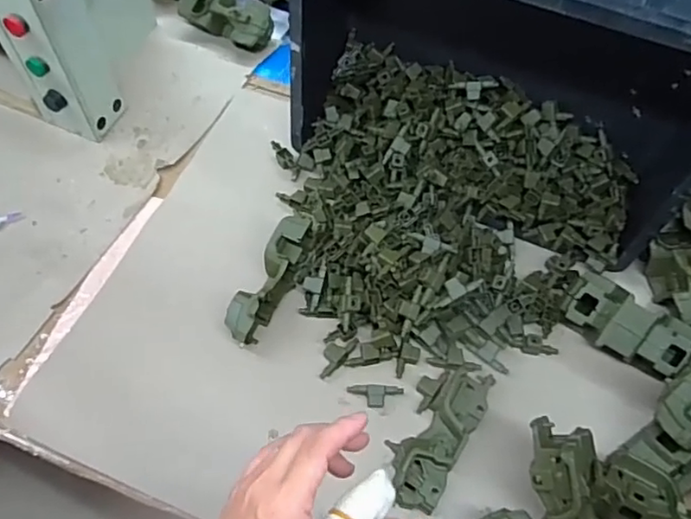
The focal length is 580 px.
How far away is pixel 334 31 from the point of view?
88.5 cm

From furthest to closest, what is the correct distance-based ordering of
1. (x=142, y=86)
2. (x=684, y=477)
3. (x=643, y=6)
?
(x=142, y=86) > (x=684, y=477) > (x=643, y=6)

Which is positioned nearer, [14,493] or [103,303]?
[103,303]

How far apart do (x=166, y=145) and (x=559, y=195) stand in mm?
609

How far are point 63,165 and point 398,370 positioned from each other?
0.62m

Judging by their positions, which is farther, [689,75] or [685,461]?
[689,75]

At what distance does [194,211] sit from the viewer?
825mm

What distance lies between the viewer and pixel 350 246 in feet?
2.55

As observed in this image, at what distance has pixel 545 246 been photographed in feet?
2.71

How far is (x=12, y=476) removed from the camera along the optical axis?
4.506ft

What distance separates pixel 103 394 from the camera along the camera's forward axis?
2.340ft

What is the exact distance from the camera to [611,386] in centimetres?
74.6

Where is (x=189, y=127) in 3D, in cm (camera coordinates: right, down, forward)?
(-25.5, -21.6, 93.8)

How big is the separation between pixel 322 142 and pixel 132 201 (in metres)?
0.30

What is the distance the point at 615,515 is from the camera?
616 millimetres

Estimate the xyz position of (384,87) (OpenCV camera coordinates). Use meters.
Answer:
(0.058, -0.259, 0.873)

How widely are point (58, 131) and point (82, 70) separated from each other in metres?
0.16

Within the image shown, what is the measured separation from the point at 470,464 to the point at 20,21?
0.80m

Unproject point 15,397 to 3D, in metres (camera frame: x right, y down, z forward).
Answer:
(-0.407, 0.170, 0.702)

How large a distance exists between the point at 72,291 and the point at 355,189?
16.64 inches

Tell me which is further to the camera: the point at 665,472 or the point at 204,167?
the point at 204,167

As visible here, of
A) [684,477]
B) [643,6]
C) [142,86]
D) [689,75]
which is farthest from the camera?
[142,86]

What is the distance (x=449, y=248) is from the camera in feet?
2.47
